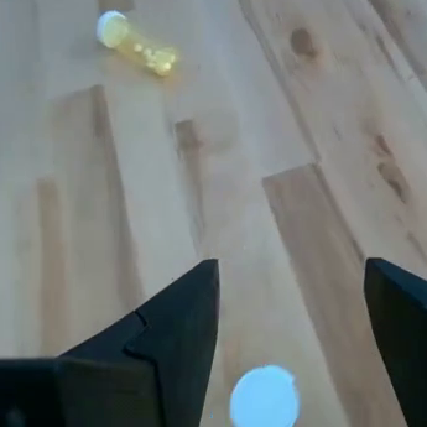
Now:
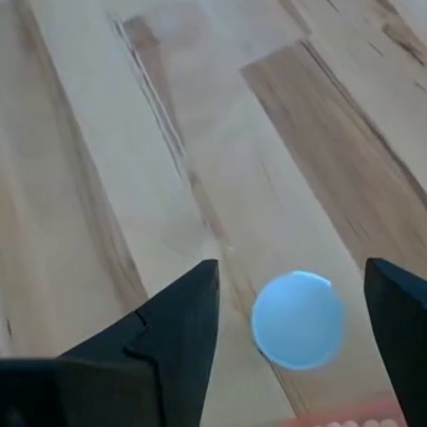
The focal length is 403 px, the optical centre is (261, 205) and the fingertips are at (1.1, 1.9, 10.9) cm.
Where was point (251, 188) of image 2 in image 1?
[252, 281]
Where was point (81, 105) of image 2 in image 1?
[131, 187]
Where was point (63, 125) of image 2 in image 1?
[113, 200]
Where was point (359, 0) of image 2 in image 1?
[363, 138]
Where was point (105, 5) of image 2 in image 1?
[166, 107]
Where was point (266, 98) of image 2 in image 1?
[277, 208]
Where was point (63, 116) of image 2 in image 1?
[114, 193]
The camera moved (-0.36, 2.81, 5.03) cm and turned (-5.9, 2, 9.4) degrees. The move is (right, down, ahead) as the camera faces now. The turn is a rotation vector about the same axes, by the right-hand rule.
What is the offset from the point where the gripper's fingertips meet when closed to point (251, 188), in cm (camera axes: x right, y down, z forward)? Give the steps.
Same point in image 1: (252, 281)
Lens distortion: small
Corrected for the turn = (252, 281) rotated by (5.9, -2, -9.4) degrees = (247, 241)
Shift in y = 241 - 188 = 53 px
Pixels from centre = 241 - 205 = 36 px
Depth = (focal length * move down - pixels from centre * move ahead) / shift = (403 * 2.81 - 36 * 5.03) / 53 = (1132.43 - 181.08) / 53 = 951.35 / 53 = 17.9 cm
Right of the camera = (x - centre x) * depth / focal length = (251 - 261) * 17.9 / 403 = -0.4 cm
Down from the camera = (y - centre y) * depth / focal length = (188 - 205) * 17.9 / 403 = -0.8 cm
From the fingertips = (right, down, depth) - fingertips = (-0.4, -0.8, 17.9) - (1.1, 1.9, 10.9) = (-1.5, -2.7, 7.0) cm
Would the fingertips close on that exact spot? no
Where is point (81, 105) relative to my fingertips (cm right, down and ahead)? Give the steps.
Same point in image 1: (131, 187)
Lens distortion: small
Corrected for the turn = (131, 187) rotated by (5.9, -2, -9.4) degrees = (110, 168)
Shift in y = 168 - 105 = 63 px
Pixels from centre = 168 - 205 = -37 px
Depth = (focal length * move down - pixels from centre * move ahead) / shift = (403 * 2.81 - (-37) * 5.03) / 63 = (1132.43 - (-186.11)) / 63 = 1318.54 / 63 = 20.9 cm
Right of the camera = (x - centre x) * depth / focal length = (81 - 261) * 20.9 / 403 = -9.3 cm
Down from the camera = (y - centre y) * depth / focal length = (105 - 205) * 20.9 / 403 = -5.2 cm
From the fingertips = (right, down, depth) - fingertips = (-9.3, -5.2, 20.9) - (1.1, 1.9, 10.9) = (-10.4, -7.1, 10.0) cm
Would the fingertips close on that exact spot? no
